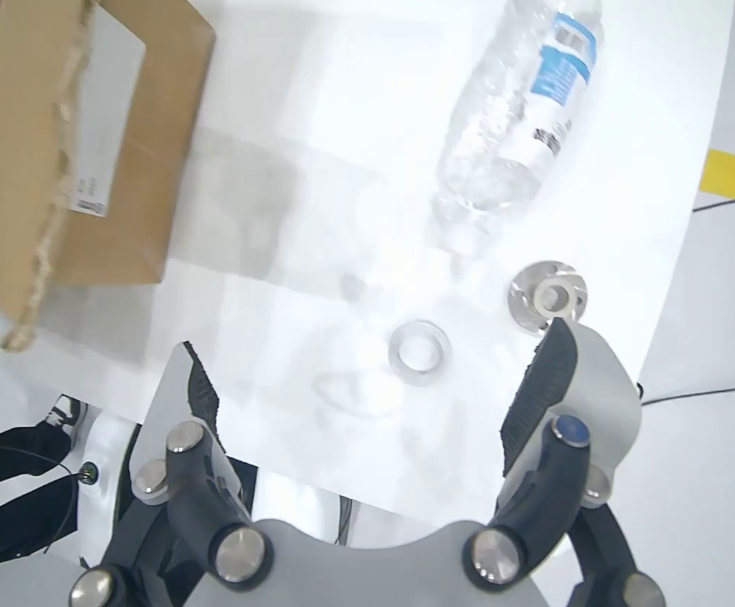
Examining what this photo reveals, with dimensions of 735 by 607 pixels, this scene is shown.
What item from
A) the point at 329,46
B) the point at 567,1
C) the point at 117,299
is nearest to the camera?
the point at 567,1

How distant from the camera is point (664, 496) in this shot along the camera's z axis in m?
0.774

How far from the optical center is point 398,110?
27.9 centimetres

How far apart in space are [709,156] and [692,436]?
678 millimetres

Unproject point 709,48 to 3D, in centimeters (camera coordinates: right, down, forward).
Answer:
(26.1, -19.5, 22.3)

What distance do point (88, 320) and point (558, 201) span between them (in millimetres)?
468

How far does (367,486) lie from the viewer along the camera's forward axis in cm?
31.2

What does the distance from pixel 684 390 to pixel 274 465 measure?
0.953 meters

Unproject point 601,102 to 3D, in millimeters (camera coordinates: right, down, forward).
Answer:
(179, -153, 244)

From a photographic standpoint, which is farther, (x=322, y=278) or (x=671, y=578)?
(x=671, y=578)

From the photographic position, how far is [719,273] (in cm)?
73.3

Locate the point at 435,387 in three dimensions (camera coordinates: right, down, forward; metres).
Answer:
(0.057, 0.074, 0.290)

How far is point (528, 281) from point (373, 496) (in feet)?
0.761

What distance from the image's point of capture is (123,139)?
252mm

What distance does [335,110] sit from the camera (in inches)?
11.50

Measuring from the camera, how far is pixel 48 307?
0.383 metres

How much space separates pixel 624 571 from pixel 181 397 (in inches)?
4.25

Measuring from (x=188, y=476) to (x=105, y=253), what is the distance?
26.9cm

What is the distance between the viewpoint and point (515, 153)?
0.216 metres

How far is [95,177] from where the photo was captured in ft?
0.788

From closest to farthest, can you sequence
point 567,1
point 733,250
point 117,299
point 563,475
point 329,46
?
point 563,475 → point 567,1 → point 329,46 → point 117,299 → point 733,250

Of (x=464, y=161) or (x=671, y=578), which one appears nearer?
(x=464, y=161)

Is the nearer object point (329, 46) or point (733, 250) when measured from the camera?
point (329, 46)
